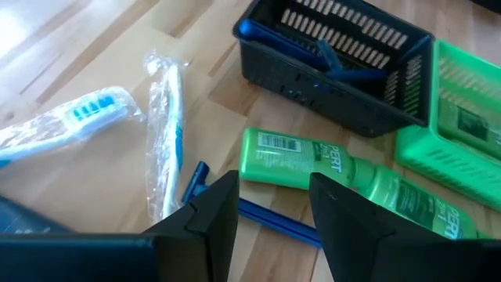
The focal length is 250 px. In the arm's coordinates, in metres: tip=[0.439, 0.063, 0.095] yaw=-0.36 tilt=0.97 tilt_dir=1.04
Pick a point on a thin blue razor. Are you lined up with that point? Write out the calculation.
Thin blue razor: at (274, 223)
Where the gripper would land if lowered straight down: (241, 232)
Offset right in the picture ≈ 0.021 m
Offset up in the picture ≈ 0.005 m
Picture right, in the arm's axes = (cos(yaw), sin(yaw)) = (cos(-0.36), sin(-0.36)) = (0.936, -0.352)
Picture up, in the arm's axes = (-sin(yaw), cos(yaw)) = (0.352, 0.936)
Move = offset right · picture right + offset up · picture up = 0.021 · (0.936, -0.352) + 0.005 · (0.352, 0.936) = (0.021, -0.003) m
Target = tip + move = (0.439, 0.063) + (0.021, -0.003) = (0.460, 0.060) m
Distance to move = √(0.021² + (-0.003)²) = 0.021 m
Lined up (within 0.02 m)? 0.021 ≥ 0.02, so no
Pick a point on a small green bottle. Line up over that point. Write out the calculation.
Small green bottle: at (313, 164)
Where the gripper would land if lowered straight down: (241, 232)
Offset right in the picture ≈ 0.044 m
Offset up in the picture ≈ 0.042 m
Picture right, in the arm's axes = (cos(yaw), sin(yaw)) = (cos(-0.36), sin(-0.36)) = (0.936, -0.352)
Picture up, in the arm's axes = (-sin(yaw), cos(yaw)) = (0.352, 0.936)
Move = offset right · picture right + offset up · picture up = 0.044 · (0.936, -0.352) + 0.042 · (0.352, 0.936) = (0.056, 0.024) m
Target = tip + move = (0.439, 0.063) + (0.056, 0.024) = (0.495, 0.087) m
Distance to move = √(0.056² + 0.024²) = 0.061 m
Lined up already (within 0.02 m)? 0.061 ≥ 0.02, so no
